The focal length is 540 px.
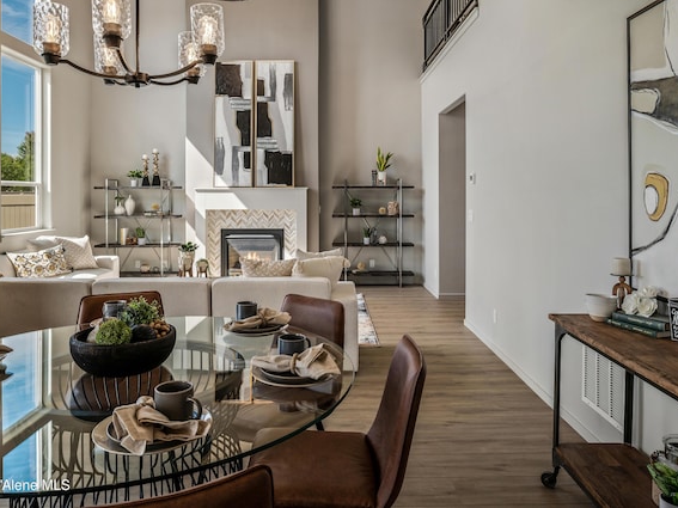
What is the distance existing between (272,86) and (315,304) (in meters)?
5.84

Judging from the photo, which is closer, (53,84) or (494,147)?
(494,147)

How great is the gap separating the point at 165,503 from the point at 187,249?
252 inches

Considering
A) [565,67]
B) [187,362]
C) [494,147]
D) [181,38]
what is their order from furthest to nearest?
[494,147]
[181,38]
[565,67]
[187,362]

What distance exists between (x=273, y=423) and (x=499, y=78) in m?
3.83

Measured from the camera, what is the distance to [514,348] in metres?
4.10

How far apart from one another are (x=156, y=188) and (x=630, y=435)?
717 cm

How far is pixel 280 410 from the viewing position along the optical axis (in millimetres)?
1453

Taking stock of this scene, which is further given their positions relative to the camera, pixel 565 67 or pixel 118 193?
pixel 118 193

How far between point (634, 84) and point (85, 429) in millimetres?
2554

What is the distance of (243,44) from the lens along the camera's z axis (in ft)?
25.5

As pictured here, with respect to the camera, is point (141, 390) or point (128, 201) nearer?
point (141, 390)

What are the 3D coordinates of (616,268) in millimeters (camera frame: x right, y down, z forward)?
(1255, 65, 2462)

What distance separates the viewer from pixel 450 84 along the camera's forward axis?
624 cm

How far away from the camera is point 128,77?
11.5 feet

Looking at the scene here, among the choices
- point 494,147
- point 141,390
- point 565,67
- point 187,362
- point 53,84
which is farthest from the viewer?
point 53,84

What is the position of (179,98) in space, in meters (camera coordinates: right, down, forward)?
(-2.43, -2.37, 8.20)

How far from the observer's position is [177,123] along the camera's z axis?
8213mm

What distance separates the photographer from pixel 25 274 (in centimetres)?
582

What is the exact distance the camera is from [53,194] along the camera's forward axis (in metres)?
7.20

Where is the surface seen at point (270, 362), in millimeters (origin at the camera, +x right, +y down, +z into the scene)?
(-216, 344, 1705)

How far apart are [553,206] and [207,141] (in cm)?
562

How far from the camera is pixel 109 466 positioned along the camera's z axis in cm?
115
